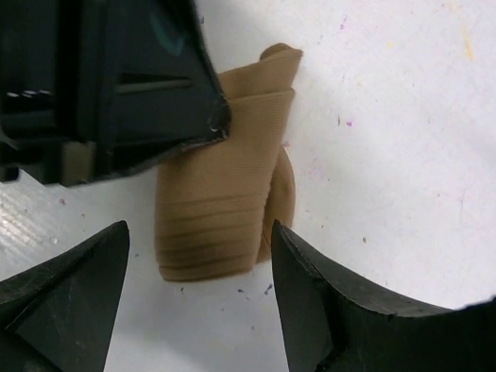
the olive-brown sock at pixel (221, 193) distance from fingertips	2.0 centimetres
